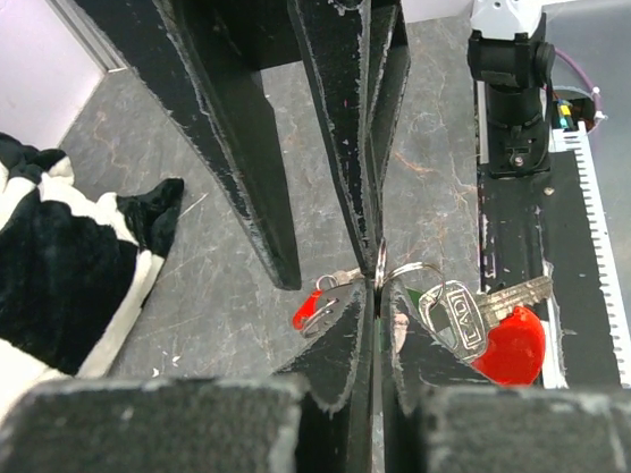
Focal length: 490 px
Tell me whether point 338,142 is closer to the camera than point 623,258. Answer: yes
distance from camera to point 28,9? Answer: approximately 89.6 cm
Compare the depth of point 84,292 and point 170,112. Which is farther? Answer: point 84,292
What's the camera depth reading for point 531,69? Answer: approximately 48.3 cm
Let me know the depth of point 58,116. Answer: approximately 93.9 cm
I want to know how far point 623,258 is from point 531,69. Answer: approximately 21.5 cm
